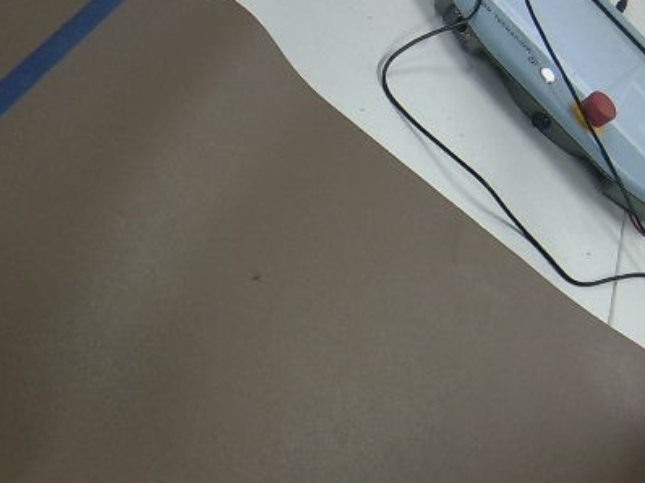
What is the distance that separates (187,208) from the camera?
0.304 meters

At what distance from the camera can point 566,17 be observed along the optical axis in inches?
29.81

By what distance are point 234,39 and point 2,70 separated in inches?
4.58

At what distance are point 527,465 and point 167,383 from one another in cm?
17.3

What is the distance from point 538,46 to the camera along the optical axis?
2.267 feet

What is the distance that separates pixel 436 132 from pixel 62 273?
0.409m

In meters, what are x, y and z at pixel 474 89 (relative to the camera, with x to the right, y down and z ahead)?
(0.130, -0.130, 0.671)

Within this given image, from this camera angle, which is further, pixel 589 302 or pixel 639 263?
pixel 639 263

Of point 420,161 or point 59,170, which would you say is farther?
point 420,161

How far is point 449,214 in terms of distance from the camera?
0.395 m

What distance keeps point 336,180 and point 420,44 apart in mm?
339

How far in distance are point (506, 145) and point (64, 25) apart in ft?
1.423

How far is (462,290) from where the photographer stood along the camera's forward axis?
0.373 metres

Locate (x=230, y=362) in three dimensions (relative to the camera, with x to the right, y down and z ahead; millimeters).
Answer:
(-35, 46, 281)

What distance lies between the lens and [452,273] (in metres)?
0.375

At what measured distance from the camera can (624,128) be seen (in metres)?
0.715

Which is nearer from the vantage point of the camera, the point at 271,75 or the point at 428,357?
the point at 428,357

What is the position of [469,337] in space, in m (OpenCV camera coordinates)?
(0.069, 0.045, 0.359)

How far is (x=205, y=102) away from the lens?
0.337 meters

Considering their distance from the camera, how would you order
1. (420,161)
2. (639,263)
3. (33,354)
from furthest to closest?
(639,263)
(420,161)
(33,354)

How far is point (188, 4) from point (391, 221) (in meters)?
0.141

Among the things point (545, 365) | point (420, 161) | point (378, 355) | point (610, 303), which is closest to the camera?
point (378, 355)

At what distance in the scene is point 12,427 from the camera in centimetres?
22.6
